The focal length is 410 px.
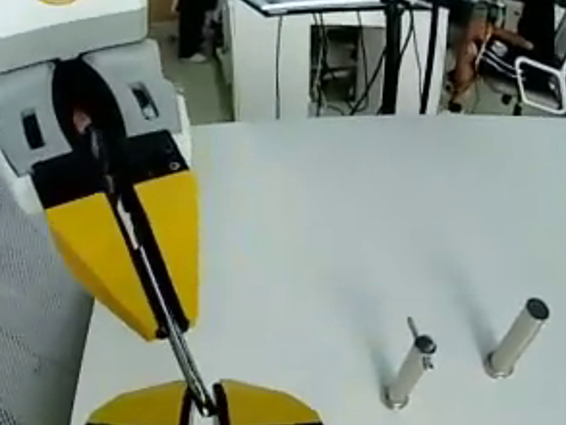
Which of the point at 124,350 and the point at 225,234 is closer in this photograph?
the point at 124,350

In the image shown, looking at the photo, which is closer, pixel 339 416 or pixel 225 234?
pixel 339 416

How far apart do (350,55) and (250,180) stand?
2.32 metres

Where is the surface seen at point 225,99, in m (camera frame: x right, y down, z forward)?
(-0.384, -0.787, 2.765)

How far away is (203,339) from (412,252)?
0.20 meters

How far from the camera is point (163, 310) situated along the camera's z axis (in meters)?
0.11

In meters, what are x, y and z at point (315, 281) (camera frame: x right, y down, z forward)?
(0.028, 0.056, 0.334)

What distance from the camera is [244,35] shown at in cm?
189.6

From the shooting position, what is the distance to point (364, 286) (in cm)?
33.0

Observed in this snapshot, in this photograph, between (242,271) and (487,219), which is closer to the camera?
(242,271)

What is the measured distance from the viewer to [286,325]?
0.29 meters

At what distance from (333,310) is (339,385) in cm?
6.7

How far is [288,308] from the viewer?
1.016 feet

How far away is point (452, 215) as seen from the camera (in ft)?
1.36

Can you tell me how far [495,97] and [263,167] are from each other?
218.9 cm

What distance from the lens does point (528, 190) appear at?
1.530 ft

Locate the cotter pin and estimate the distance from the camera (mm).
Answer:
(161,302), 109 mm

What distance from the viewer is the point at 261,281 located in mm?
331
